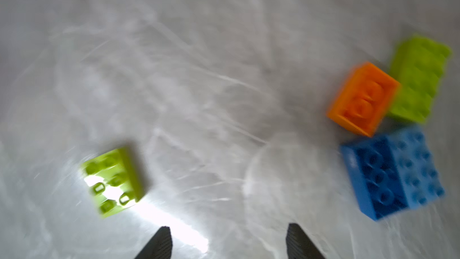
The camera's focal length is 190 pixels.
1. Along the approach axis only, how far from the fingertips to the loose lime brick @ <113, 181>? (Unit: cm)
6.2 cm
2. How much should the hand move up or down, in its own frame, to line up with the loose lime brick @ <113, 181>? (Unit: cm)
2.1 cm down
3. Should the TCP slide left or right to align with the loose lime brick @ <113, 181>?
Left
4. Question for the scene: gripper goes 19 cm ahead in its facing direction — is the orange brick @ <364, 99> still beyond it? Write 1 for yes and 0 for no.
0
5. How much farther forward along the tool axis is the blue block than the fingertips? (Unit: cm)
7.2 cm
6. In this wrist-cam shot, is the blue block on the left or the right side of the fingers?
Right
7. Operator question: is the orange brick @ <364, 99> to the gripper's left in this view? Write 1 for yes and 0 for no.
0
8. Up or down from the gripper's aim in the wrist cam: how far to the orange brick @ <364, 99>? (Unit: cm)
3.6 cm up
